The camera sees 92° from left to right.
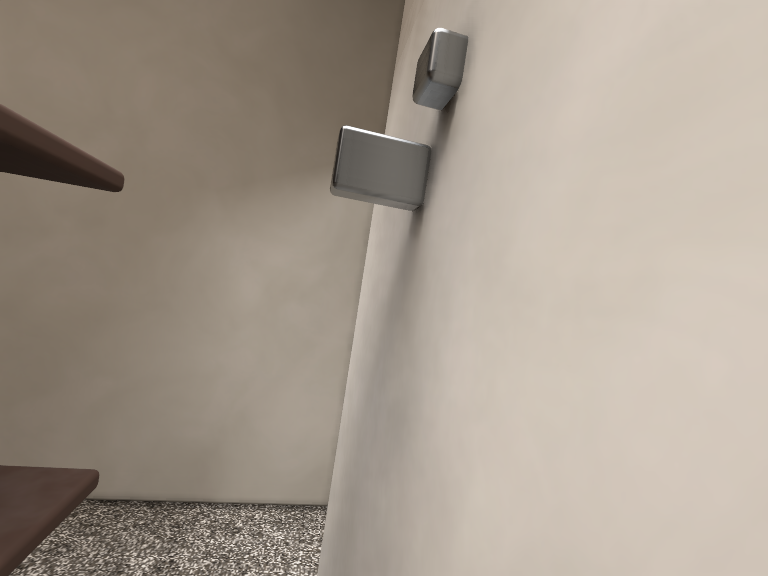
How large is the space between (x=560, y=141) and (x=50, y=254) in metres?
1.795

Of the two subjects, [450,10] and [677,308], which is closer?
[677,308]

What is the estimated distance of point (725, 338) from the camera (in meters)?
0.120

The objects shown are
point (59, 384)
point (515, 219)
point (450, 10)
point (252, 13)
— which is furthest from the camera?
point (252, 13)

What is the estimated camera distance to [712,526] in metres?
0.115

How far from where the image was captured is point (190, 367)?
4.948 feet

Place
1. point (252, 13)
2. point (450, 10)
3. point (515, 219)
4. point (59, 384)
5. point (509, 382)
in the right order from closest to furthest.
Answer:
1. point (509, 382)
2. point (515, 219)
3. point (450, 10)
4. point (59, 384)
5. point (252, 13)

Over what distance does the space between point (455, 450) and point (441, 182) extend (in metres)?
0.281

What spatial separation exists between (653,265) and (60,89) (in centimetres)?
194.8

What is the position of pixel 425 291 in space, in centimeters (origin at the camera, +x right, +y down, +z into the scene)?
(4.7, 0.4, 42.1)

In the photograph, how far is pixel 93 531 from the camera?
1298 millimetres

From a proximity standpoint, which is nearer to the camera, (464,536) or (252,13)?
(464,536)

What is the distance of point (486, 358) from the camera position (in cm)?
26.6

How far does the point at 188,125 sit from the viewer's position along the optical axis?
148.1 cm

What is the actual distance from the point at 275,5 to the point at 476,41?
1567 millimetres

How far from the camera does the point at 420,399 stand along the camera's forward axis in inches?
15.15

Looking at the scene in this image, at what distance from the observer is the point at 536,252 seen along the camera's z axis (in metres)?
0.226

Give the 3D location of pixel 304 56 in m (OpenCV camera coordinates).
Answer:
(-0.334, -0.972, 1.565)

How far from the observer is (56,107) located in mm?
1388

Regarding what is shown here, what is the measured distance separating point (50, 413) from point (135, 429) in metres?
0.300

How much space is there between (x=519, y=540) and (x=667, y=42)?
24.9cm

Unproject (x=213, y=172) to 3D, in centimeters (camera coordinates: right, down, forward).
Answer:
(-68.9, -46.7, 150.5)

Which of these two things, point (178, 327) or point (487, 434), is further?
point (178, 327)
